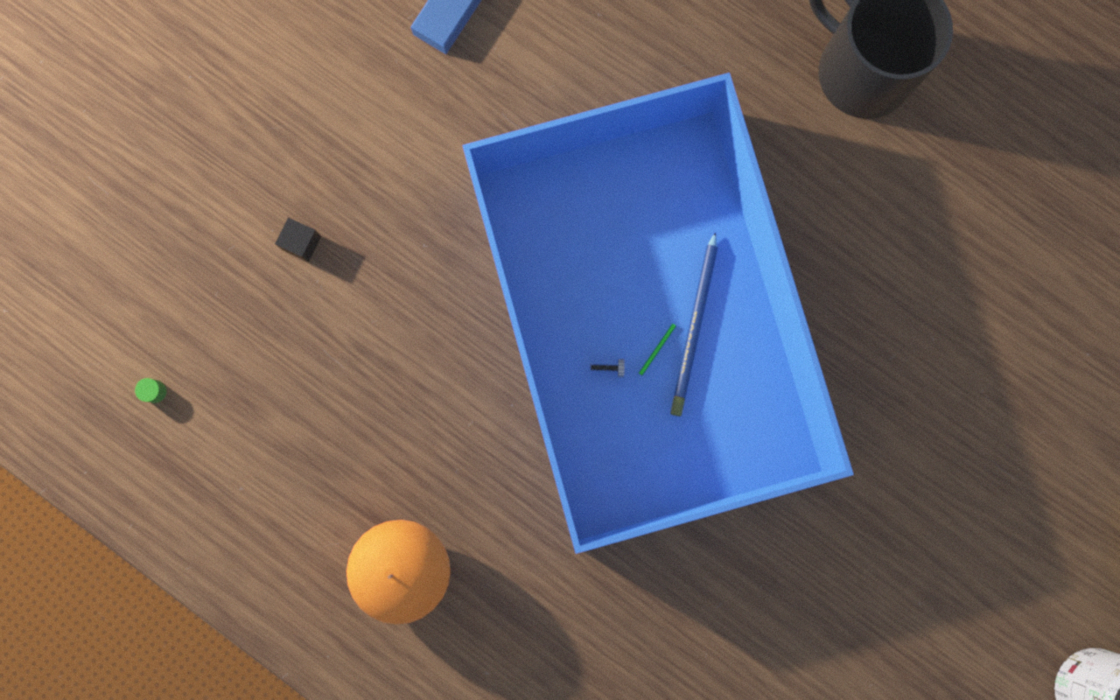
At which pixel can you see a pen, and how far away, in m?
(694,327), 0.839 m

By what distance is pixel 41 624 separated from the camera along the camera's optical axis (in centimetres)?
143.0

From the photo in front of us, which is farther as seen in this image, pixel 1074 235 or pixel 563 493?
pixel 1074 235

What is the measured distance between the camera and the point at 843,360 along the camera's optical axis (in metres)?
0.848

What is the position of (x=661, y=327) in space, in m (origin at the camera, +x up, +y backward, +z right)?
(0.017, -0.848, 0.078)

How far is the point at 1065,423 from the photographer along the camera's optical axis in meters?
0.842

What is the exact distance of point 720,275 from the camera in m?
0.853

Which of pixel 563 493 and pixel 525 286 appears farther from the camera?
pixel 525 286

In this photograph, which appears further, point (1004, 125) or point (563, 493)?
point (1004, 125)

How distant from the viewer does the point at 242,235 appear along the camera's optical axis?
0.860 meters

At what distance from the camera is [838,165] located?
0.866 meters

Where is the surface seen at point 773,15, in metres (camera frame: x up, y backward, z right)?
(0.267, -0.880, 0.170)

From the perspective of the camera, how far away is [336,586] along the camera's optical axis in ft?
2.719

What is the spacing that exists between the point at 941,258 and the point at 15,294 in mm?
720

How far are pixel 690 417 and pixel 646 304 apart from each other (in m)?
0.094

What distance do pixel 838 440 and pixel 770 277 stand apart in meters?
0.137

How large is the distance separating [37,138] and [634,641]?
0.608 m

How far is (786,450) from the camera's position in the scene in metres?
0.837
